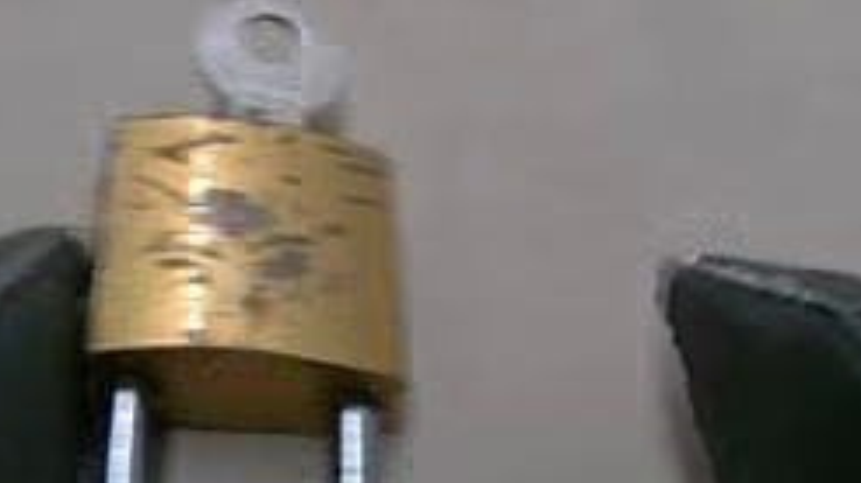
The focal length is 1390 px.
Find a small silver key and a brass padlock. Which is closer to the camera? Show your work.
Small silver key: at (260, 57), depth ≈ 13.0 cm
Brass padlock: at (246, 253), depth ≈ 10.4 cm
Comparison: 10.4 < 13.0
Answer: brass padlock
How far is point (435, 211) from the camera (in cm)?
12.1
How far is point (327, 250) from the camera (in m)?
0.107
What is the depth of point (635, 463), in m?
0.107
